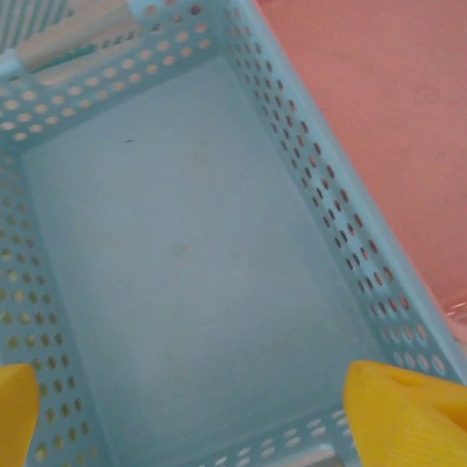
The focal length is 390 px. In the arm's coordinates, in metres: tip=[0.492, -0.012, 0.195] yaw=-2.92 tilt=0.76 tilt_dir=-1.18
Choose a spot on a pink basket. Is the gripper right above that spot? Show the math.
Pink basket: at (402, 76)
Spot straight below the gripper: (231, 363)
Gap right in the image ~ 0.138 m
Gap up in the image ~ 0.202 m
Image right, in the arm's axes = (cos(yaw), sin(yaw)) = (cos(-2.92), sin(-2.92)) = (-0.976, -0.220)
Image up, in the arm's axes = (-sin(yaw), cos(yaw)) = (0.220, -0.976)
Move = gap right * image right + gap up * image up = 0.138 * (-0.976, -0.220) + 0.202 * (0.220, -0.976) = (-0.090, -0.228) m
New position = tip + move = (0.492, -0.012) + (-0.090, -0.228) = (0.402, -0.240) m
Distance to move = sqrt((-0.090)**2 + (-0.228)**2) = 0.245 m
Lined up (within 0.02 m)? 0.245 >= 0.02, so no
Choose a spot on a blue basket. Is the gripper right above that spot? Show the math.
Blue basket: at (191, 262)
Spot straight below the gripper: (231, 363)
Gap right in the image ~ -0.025 m
Gap up in the image ~ 0.069 m
Image right, in the arm's axes = (cos(yaw), sin(yaw)) = (cos(-2.92), sin(-2.92)) = (-0.976, -0.220)
Image up, in the arm's axes = (-sin(yaw), cos(yaw)) = (0.220, -0.976)
Move = gap right * image right + gap up * image up = -0.025 * (-0.976, -0.220) + 0.069 * (0.220, -0.976) = (0.040, -0.062) m
New position = tip + move = (0.492, -0.012) + (0.040, -0.062) = (0.532, -0.074) m
Distance to move = sqrt(0.040**2 + (-0.062)**2) = 0.074 m
Lined up (within 0.02 m)? 0.074 >= 0.02, so no
